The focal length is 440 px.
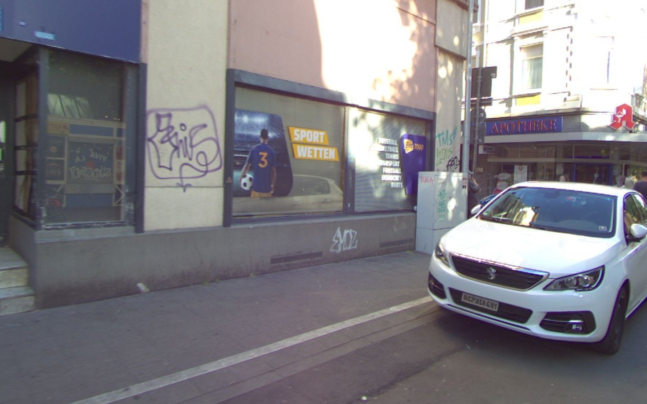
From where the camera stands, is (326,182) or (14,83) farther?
(326,182)

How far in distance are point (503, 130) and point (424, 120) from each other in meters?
12.4

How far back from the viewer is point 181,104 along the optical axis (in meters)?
5.18

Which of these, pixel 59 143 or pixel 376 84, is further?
pixel 376 84

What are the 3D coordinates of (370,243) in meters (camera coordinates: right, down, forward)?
(0.80, 0.67, 7.54)

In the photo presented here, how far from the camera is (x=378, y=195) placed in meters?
7.91

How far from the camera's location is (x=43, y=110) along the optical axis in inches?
166

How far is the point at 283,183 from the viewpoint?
249 inches

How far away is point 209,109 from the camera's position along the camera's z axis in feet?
17.8

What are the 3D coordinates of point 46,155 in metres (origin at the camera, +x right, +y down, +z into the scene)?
(-2.70, -0.44, 4.26)

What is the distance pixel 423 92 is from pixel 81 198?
20.1 ft

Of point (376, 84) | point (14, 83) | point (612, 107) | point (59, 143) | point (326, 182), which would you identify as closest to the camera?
point (59, 143)

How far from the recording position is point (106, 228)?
4.67 m

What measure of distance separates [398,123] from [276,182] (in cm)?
304

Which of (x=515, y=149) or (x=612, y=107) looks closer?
(x=612, y=107)

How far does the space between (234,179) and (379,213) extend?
9.85 feet

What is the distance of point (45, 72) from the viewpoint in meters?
4.39

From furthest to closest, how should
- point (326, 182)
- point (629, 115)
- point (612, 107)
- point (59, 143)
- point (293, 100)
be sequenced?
point (612, 107)
point (629, 115)
point (326, 182)
point (293, 100)
point (59, 143)

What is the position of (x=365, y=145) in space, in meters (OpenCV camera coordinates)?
(0.72, -0.93, 7.56)

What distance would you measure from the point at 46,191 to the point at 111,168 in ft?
2.23

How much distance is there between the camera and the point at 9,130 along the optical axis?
202 inches

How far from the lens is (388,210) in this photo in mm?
7956

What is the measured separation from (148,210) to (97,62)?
1.65 meters
